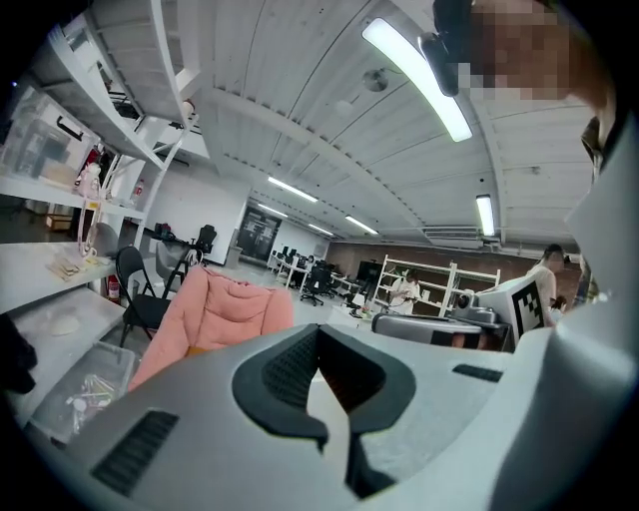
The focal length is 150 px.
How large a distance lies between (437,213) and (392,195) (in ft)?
3.787

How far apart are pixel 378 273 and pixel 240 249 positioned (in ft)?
15.393

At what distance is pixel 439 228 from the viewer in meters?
3.080

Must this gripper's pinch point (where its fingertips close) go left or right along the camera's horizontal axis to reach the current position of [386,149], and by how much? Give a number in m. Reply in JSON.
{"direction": "right", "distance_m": 0.986}

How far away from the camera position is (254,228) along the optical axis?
503.8cm

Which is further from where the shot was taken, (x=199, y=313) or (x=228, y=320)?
(x=228, y=320)

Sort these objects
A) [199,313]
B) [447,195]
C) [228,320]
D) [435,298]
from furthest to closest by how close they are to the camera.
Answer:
1. [435,298]
2. [447,195]
3. [228,320]
4. [199,313]

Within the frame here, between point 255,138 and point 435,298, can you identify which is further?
point 435,298

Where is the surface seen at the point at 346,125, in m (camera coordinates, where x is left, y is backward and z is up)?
(-0.392, -1.604, 1.660)

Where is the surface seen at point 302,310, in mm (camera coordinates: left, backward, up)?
(333, -3201, -1317)

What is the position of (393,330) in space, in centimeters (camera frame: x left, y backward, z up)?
(-7.3, -12.3, -7.5)

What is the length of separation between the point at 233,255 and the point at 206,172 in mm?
2753

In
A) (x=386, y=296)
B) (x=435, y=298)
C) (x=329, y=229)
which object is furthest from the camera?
(x=329, y=229)

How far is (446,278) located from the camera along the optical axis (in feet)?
10.015

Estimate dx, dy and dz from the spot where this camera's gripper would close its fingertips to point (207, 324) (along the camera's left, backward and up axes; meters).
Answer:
(0.597, -0.545, -0.340)

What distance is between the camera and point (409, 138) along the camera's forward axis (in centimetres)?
143.6

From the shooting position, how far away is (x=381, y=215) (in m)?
3.945

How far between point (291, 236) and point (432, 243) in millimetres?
4463

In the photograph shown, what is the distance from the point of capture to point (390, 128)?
1.419 meters

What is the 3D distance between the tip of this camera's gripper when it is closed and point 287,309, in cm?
82.7

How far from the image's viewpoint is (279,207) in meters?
5.086

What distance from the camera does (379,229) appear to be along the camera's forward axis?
4.691m

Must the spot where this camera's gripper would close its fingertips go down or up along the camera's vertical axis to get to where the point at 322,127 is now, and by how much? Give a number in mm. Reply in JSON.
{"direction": "up", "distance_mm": 1795}

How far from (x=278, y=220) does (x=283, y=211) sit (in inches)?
16.12

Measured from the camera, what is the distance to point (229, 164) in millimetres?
3387

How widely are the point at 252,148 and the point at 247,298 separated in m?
3.193

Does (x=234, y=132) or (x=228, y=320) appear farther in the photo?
(x=234, y=132)
